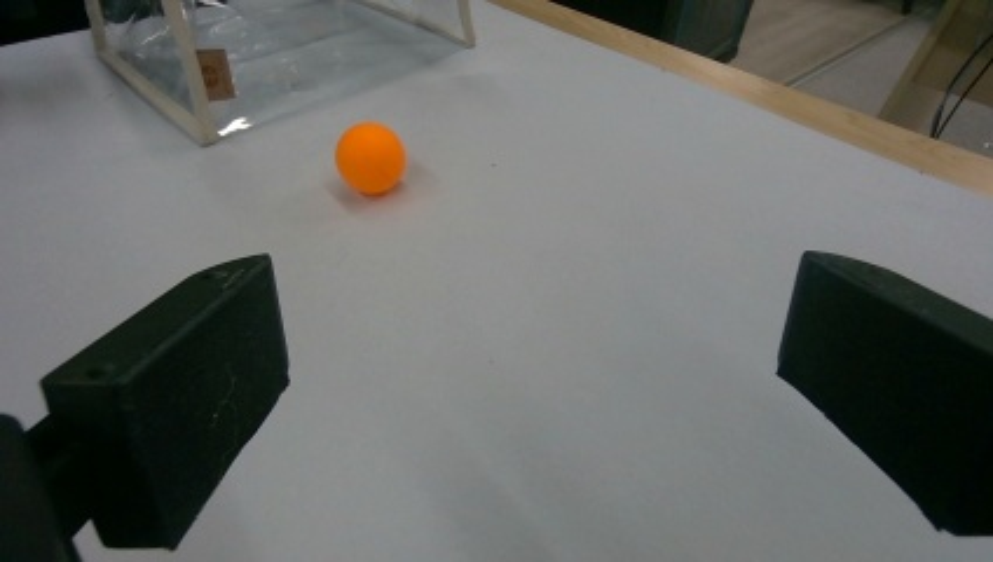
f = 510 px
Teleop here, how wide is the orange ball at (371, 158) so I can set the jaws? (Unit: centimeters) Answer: 3.8 cm or so.
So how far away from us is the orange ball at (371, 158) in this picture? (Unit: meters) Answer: 0.282 m from the camera.
